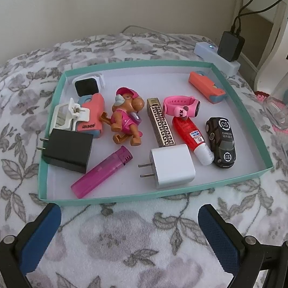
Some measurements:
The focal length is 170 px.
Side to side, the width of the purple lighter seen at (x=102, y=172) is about 2 cm.
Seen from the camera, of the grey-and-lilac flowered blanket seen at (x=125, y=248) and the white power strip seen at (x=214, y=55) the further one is the white power strip.
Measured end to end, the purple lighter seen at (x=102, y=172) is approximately 8 cm.
